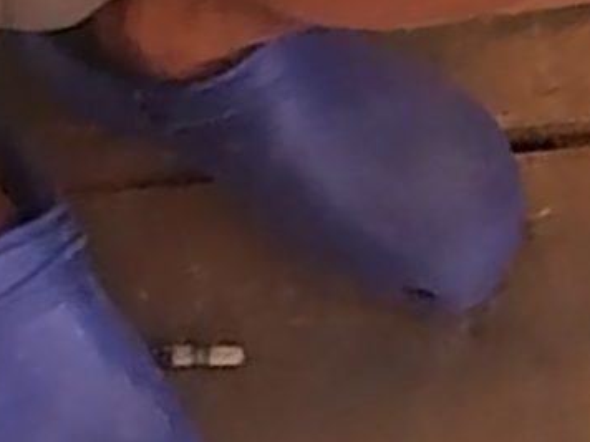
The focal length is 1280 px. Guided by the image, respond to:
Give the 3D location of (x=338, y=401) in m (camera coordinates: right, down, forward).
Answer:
(0.021, 0.082, 0.599)

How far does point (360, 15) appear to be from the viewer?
1.259ft

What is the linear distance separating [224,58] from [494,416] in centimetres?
20.2

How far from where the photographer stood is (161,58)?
592 millimetres

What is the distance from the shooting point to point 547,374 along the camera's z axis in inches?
23.89

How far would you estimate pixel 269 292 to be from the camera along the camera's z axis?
631mm

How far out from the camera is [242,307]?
2.071 feet

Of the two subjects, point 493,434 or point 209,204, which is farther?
point 209,204

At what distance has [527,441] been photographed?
1.915 ft

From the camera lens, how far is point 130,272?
0.65 metres

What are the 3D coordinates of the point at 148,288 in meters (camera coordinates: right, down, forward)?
(-0.069, 0.032, 0.643)

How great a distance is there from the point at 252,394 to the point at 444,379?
0.09 m

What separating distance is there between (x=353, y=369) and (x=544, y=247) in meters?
0.12

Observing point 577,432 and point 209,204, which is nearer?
point 577,432

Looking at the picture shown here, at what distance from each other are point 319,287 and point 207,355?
2.36 inches

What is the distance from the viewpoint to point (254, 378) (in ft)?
2.00

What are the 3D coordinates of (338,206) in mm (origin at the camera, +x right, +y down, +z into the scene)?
(20, -7, 593)

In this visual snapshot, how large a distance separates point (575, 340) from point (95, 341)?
0.741 feet

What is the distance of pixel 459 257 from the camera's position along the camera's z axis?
60.0cm

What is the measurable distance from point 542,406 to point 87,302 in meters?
0.21
